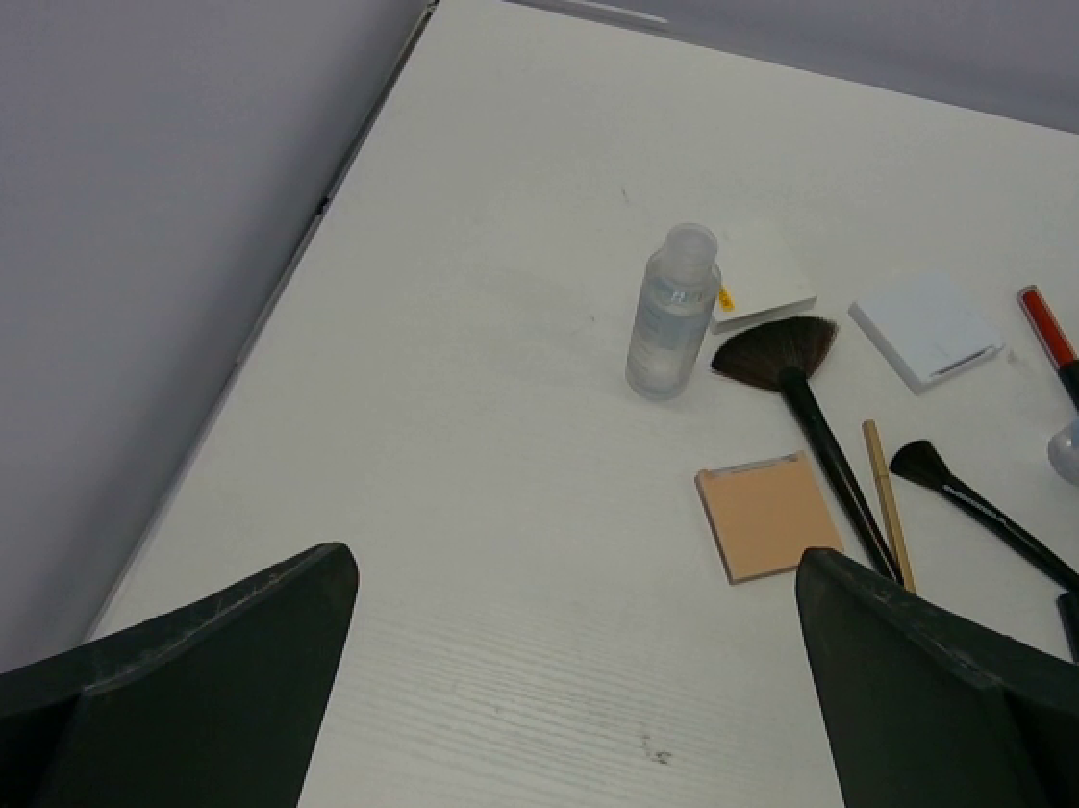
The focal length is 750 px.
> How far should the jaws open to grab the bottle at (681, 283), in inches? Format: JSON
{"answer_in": 1.5}
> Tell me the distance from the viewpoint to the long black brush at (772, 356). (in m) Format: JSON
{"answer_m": 0.470}
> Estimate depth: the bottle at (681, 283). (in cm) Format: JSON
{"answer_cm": 37.2}
